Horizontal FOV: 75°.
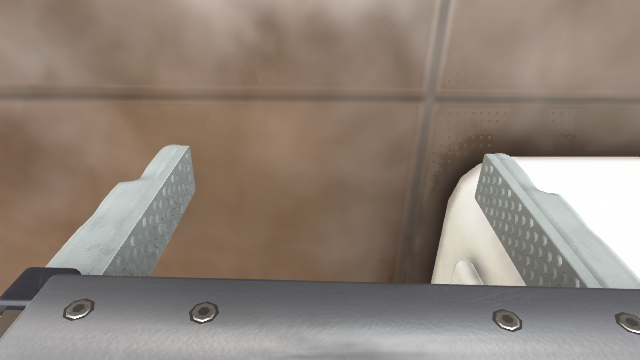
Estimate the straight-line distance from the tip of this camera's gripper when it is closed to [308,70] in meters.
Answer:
0.063

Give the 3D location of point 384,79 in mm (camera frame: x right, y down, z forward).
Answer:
(32, -49, 205)

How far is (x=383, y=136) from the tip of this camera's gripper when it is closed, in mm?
66

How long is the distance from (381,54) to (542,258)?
121 millimetres

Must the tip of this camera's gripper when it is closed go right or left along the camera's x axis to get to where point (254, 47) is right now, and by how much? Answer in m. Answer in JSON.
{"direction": "left", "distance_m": 0.037}

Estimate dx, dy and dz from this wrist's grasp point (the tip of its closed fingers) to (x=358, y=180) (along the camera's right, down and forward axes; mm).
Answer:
(15, 3, 69)

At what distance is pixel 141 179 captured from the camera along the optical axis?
133mm

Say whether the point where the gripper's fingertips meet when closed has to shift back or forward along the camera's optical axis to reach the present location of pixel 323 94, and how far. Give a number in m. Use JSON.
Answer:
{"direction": "forward", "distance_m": 0.044}

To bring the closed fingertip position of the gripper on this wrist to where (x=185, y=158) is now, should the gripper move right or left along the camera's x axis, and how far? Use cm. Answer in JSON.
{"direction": "left", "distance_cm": 5.6}

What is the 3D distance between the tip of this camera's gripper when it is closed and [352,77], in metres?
0.062

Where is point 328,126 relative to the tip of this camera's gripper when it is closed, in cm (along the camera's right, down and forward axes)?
(-0.2, -2.4, 5.3)

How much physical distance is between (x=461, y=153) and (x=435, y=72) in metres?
0.049

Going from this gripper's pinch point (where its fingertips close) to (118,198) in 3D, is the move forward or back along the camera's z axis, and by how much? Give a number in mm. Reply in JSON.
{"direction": "back", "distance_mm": 41}

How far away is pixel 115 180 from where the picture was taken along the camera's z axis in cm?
22.6

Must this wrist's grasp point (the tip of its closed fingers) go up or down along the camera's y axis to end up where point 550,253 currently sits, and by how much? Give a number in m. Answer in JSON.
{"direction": "down", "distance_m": 0.023}

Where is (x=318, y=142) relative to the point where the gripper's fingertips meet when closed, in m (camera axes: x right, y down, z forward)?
(-0.007, -0.017, 0.057)

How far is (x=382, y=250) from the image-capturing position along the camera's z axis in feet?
0.850

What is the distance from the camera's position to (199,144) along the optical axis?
0.714ft

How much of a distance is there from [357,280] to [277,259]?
5.4cm

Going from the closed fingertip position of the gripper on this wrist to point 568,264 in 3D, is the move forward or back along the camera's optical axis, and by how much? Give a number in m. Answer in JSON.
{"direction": "back", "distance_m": 0.060}
